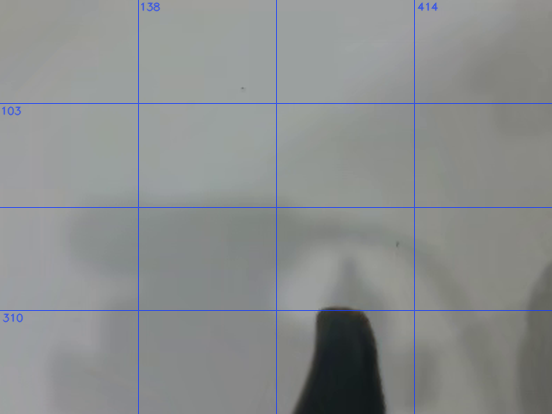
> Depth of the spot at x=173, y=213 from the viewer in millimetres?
389 mm
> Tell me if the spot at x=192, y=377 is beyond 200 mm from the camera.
yep
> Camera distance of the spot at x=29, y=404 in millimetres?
379 mm
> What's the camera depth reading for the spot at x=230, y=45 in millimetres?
397 mm
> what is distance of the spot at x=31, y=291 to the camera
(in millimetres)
384 mm
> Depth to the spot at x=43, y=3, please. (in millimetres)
398 mm
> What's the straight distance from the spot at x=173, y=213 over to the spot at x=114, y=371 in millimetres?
75 mm
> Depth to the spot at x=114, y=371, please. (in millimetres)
381 mm
